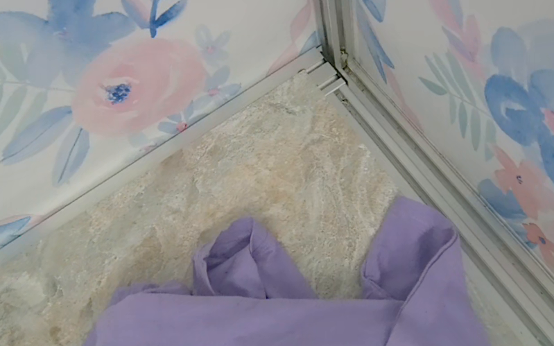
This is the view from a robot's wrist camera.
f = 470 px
Prompt: Next: pixel (483, 330) or pixel (56, 219), which is closer to the camera?
1) pixel (56, 219)
2) pixel (483, 330)
Response: 2)

Prompt: Tell me how far into the scene pixel (59, 119) sits, measured from the camera.
1) 47.8 cm
2) 105.2 cm
3) 21.7 cm
Response: 1)

Prompt: Which one is less deep in the scene, pixel (256, 113) or pixel (544, 319)?
1) pixel (256, 113)
2) pixel (544, 319)
Response: 2)

Prompt: Pixel (195, 118): how much farther than pixel (293, 225)?
1) 9.5 cm
2) 15.8 cm
Response: 1)

Prompt: What's the straight distance from pixel (483, 330) over to pixel (195, 118)?
1) 9.6 cm
2) 37.9 cm
3) 24.0 cm
4) 15.2 cm
Response: 2)

